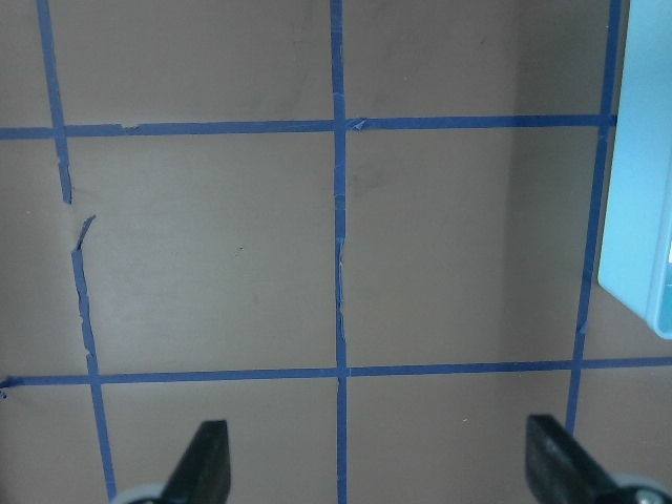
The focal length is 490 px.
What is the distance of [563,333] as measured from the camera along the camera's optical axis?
48.6 centimetres

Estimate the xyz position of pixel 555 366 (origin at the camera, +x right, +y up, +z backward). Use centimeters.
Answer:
(22.1, -11.7, -49.5)

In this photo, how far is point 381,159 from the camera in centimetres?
44.0

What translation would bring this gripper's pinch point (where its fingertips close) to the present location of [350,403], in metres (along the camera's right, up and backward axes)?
(0.001, -0.098, -0.340)

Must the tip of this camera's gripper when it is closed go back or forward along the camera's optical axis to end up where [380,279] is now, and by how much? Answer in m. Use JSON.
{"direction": "forward", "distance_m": 0.308}

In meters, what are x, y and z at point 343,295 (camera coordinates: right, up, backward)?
(0.005, -0.042, -0.471)

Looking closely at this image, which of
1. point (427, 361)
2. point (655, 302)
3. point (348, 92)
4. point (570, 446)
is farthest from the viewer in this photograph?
point (427, 361)

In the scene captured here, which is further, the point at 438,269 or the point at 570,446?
the point at 438,269

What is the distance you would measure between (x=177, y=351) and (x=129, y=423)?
0.098 meters

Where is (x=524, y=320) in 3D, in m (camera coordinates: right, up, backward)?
(0.184, -0.068, -0.482)

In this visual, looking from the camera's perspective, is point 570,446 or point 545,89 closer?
point 570,446

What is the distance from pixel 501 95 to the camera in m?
0.428

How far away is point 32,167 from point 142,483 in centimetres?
33.9

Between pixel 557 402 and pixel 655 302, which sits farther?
pixel 557 402

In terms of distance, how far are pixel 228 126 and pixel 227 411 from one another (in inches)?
11.12

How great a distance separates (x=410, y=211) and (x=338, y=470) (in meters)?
0.287

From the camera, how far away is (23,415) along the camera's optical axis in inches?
19.50

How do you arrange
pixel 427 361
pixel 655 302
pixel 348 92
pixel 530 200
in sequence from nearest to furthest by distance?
pixel 655 302, pixel 348 92, pixel 530 200, pixel 427 361

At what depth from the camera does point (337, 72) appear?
0.421m

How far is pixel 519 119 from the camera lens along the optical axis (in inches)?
17.09

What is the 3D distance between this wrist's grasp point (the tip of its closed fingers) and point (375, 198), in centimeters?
30.8

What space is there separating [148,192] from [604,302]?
0.447 meters

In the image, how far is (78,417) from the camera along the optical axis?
0.497m

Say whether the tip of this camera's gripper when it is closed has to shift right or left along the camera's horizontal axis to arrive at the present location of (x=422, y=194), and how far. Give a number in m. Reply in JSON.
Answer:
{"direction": "right", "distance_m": 0.066}

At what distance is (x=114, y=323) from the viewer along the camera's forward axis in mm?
473

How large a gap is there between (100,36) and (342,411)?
0.412 m

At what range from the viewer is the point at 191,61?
415mm
